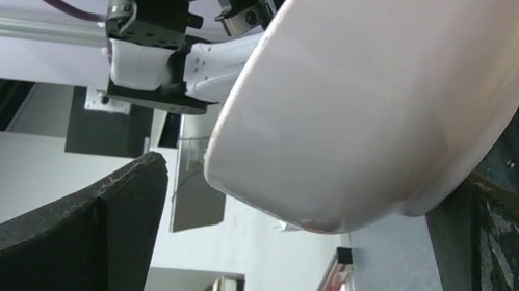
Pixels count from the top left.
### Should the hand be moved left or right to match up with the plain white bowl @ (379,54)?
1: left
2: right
2: right

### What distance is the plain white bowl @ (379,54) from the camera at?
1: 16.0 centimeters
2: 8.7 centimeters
2: 8.7 centimeters

